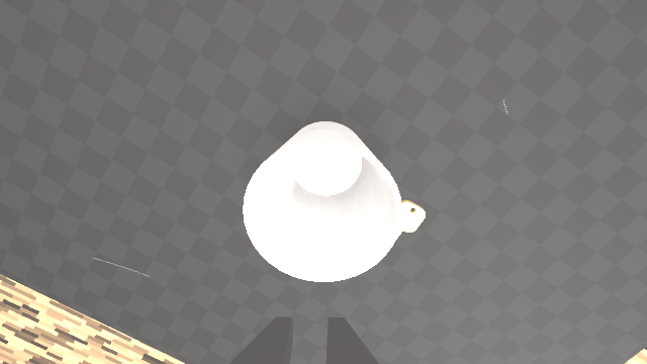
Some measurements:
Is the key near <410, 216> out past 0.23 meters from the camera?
yes
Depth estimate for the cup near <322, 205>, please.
~0.281 meters
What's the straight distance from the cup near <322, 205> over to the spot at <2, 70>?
~0.235 meters
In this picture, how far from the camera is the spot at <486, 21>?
~0.248 meters
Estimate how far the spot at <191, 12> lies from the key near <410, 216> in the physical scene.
~0.205 meters
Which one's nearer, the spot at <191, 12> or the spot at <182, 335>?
the spot at <191, 12>
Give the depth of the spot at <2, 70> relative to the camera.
~0.268 meters
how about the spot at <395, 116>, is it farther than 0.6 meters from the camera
no
